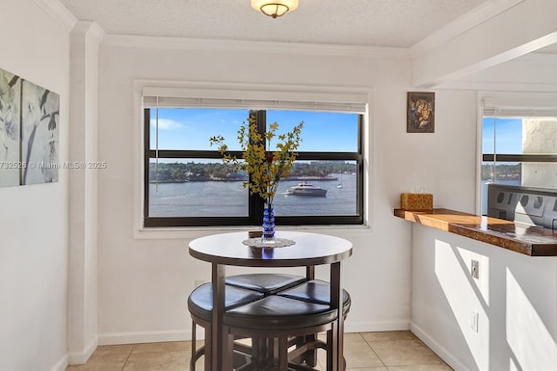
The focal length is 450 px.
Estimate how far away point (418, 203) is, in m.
3.701
